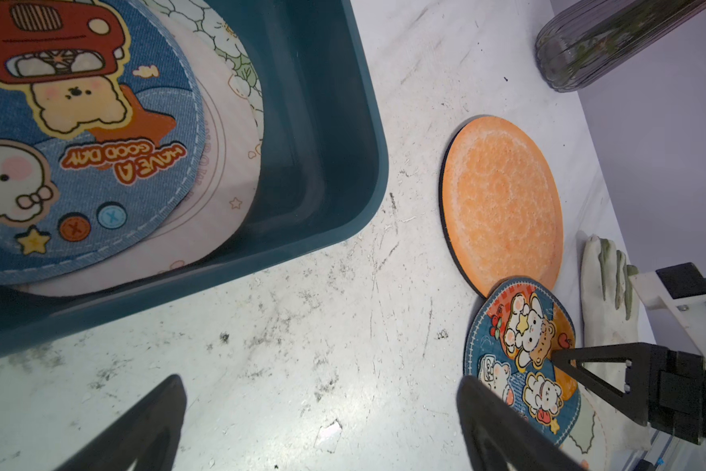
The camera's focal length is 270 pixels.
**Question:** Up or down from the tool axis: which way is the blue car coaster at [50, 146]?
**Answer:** Up.

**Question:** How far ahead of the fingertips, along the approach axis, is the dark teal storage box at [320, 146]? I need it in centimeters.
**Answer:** 16.3 centimeters.

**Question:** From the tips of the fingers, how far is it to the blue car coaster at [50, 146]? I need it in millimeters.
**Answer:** 182 millimeters.

